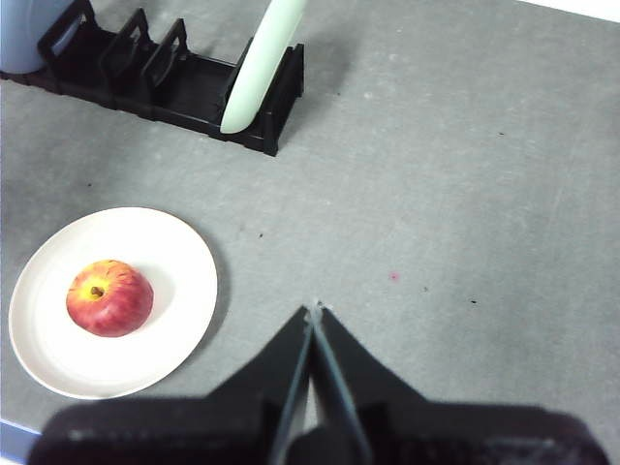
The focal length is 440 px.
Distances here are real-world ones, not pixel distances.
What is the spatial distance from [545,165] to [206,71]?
0.47 m

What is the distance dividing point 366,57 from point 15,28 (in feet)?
1.44

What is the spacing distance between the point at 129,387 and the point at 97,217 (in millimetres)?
187

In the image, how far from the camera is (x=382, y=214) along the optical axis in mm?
523

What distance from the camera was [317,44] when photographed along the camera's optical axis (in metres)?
0.65

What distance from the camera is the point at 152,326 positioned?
0.45 metres

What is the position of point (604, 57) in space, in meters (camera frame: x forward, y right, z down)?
(0.658, 0.433, -0.262)

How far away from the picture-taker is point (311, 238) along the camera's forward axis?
0.51 metres

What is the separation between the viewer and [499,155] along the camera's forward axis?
56.8cm

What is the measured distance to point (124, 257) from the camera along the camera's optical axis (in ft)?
1.59

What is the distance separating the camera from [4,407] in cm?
41.4

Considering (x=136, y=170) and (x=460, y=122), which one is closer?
(x=136, y=170)

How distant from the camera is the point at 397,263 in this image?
0.50 meters

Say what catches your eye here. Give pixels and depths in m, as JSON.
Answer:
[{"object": "plate", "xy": [166, 281], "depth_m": 0.476}]

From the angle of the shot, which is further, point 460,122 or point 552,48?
point 552,48

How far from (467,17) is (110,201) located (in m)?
0.59

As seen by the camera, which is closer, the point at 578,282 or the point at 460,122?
the point at 578,282

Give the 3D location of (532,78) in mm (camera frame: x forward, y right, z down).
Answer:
(632, 309, -219)
